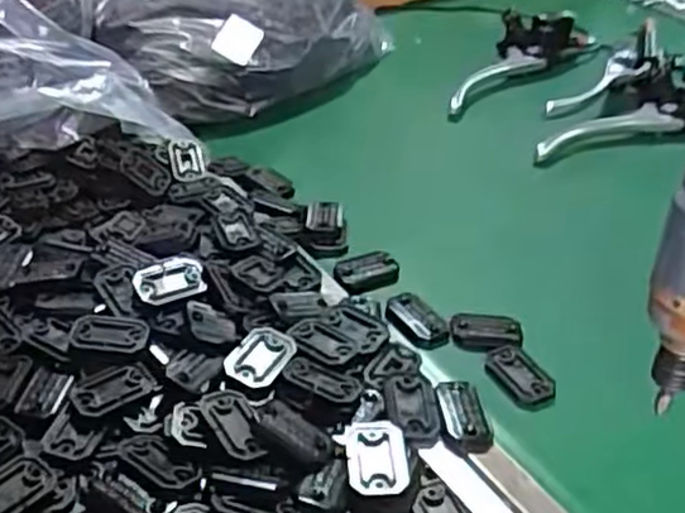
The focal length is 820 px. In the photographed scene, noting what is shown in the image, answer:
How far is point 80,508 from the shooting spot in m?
0.38

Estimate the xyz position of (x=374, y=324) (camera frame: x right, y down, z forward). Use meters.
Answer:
(0.018, 0.039, 0.476)

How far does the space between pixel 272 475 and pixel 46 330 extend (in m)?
0.16

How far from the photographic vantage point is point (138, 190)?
0.57 m

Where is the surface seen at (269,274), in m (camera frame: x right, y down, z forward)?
(-0.045, 0.011, 0.506)

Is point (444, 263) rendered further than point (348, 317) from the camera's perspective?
Yes

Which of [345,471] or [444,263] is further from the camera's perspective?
[444,263]

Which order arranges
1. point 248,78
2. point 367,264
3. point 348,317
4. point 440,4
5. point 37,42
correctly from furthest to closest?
point 440,4
point 248,78
point 37,42
point 367,264
point 348,317

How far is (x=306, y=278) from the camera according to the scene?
515 mm

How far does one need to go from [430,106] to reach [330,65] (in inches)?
3.88

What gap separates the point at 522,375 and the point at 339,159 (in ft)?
0.98

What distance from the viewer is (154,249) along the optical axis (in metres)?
0.51

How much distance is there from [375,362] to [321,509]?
9.9cm

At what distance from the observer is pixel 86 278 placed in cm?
48.7

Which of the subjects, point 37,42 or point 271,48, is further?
point 271,48

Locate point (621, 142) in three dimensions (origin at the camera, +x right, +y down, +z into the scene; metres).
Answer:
(0.235, -0.096, 0.713)

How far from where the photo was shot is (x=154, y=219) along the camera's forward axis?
1.816 feet

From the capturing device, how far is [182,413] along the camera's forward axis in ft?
1.34

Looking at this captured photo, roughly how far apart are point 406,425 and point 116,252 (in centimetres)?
21.0

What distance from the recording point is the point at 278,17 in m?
0.69

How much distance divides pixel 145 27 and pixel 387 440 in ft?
1.32

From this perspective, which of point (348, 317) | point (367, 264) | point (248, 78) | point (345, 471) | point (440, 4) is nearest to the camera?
point (345, 471)

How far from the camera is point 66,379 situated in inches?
16.91
